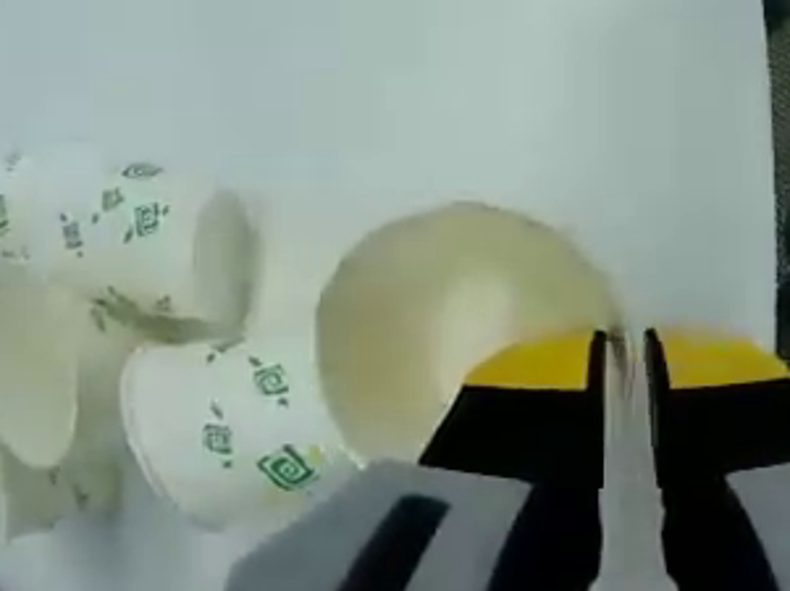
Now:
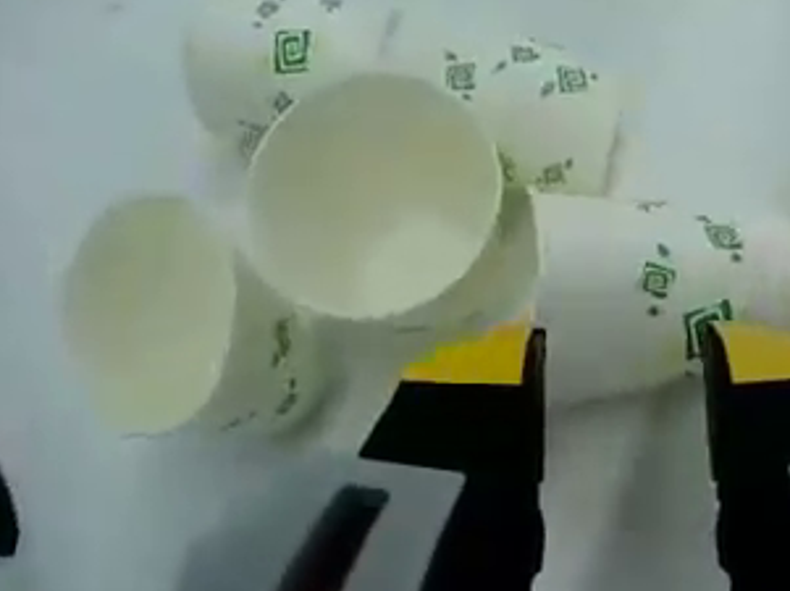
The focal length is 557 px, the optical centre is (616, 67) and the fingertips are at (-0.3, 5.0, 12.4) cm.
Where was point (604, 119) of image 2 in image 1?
[179, 253]
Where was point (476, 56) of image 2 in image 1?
[76, 215]
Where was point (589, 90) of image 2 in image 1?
[160, 228]
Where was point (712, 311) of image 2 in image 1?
[281, 456]
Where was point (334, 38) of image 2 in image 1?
[16, 197]
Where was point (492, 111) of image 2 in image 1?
[100, 262]
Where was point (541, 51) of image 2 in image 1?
[130, 188]
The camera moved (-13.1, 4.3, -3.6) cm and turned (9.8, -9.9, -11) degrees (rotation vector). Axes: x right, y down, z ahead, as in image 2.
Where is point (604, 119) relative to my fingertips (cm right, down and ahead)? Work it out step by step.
Match in image 1: (179, 253)
Lens distortion: too large to triangulate
Depth ≈ 18.7 cm
Right of the camera = (x - centre x) × depth / focal length = (604 - 616) × 18.7 / 557 = -0.4 cm
Down from the camera = (y - centre y) × depth / focal length = (119 - 67) × 18.7 / 557 = 1.7 cm
Offset = (right, down, depth) - fingertips = (-0.4, 1.7, 18.7) - (-0.3, 5.0, 12.4) = (-0.1, -3.3, 6.3) cm
Would the fingertips close on that exact spot? no
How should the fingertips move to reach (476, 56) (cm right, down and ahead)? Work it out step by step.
Match in image 1: (76, 215)
Lens distortion: too large to triangulate
Depth ≈ 18.3 cm
Right of the camera = (x - centre x) × depth / focal length = (476 - 616) × 18.3 / 557 = -4.6 cm
Down from the camera = (y - centre y) × depth / focal length = (56 - 67) × 18.3 / 557 = -0.4 cm
Offset = (right, down, depth) - fingertips = (-4.6, -0.4, 18.3) - (-0.3, 5.0, 12.4) = (-4.3, -5.4, 5.9) cm
Would the fingertips close on that exact spot? no
